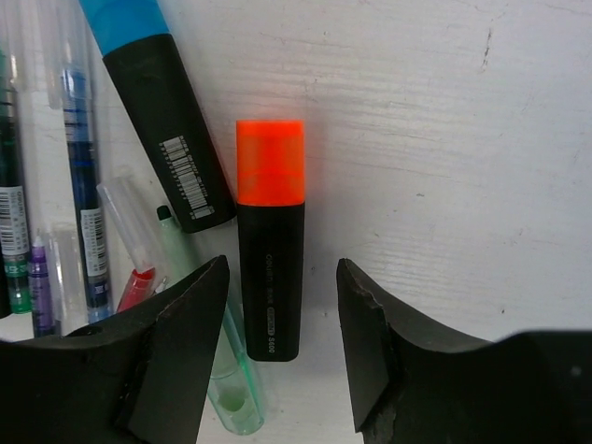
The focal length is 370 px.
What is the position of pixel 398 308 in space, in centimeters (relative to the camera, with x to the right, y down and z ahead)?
(2.7, 2.3, 9.4)

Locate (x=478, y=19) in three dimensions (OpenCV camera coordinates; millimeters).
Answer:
(70, -78, 140)

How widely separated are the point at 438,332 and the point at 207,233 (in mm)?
110

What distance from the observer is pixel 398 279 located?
165 mm

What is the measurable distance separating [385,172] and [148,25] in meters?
0.105

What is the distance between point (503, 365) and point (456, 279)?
0.137 meters

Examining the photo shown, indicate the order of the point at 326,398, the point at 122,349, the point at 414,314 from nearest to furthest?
1. the point at 122,349
2. the point at 414,314
3. the point at 326,398

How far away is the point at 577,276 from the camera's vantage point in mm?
162

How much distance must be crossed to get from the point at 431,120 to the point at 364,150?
30 mm

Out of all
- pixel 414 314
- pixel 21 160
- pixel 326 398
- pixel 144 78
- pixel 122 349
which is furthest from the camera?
pixel 326 398

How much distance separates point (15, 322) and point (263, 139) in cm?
15.2

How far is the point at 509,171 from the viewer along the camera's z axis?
152 mm

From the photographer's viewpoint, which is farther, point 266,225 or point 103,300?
point 103,300

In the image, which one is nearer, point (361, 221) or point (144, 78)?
point (144, 78)

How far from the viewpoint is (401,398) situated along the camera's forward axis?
0.212ft

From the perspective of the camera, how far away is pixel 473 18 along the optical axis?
0.458ft

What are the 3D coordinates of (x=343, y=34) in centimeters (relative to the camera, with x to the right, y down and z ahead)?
(1.8, -7.3, 14.2)

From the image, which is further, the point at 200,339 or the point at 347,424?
the point at 347,424

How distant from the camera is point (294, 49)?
5.65 inches

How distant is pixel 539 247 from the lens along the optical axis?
0.160 meters

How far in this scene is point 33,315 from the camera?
0.167 meters

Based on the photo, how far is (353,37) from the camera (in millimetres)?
142

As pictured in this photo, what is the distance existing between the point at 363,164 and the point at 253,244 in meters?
0.056
